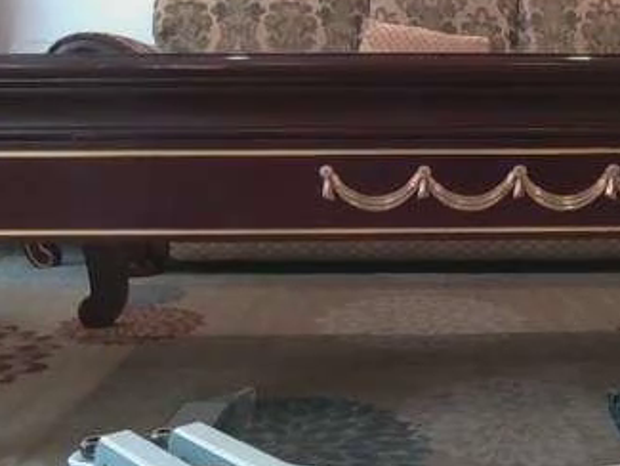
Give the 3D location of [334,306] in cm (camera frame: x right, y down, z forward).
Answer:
(6.2, 17.4, 178.1)

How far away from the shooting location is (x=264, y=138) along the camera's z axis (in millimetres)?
862

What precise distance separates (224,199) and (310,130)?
0.420 ft

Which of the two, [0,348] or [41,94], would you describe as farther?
[0,348]

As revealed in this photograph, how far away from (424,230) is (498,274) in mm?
1270

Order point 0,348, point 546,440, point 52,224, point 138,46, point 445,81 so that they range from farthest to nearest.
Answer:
1. point 138,46
2. point 0,348
3. point 546,440
4. point 52,224
5. point 445,81

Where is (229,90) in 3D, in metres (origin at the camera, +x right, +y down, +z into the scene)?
(-0.087, -0.157, 0.843)

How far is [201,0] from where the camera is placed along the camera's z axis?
267.3 cm

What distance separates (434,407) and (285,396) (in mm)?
244

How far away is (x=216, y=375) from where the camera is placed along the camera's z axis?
133.6cm

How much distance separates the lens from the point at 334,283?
2.012 metres

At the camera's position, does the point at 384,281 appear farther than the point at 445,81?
Yes

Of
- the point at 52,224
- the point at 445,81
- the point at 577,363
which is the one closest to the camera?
the point at 445,81

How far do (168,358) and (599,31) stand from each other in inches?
75.42

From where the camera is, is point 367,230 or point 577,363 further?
point 577,363

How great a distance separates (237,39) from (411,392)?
1.773 m

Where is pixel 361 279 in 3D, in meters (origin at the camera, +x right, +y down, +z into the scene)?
(0.145, 0.129, 2.056)

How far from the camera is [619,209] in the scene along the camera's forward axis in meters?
0.845

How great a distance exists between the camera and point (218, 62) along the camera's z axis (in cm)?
82.6

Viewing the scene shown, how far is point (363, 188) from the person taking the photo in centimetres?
86.6

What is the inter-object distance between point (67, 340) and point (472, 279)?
3.408 ft

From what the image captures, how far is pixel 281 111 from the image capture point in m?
0.852

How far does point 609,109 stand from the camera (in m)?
0.819
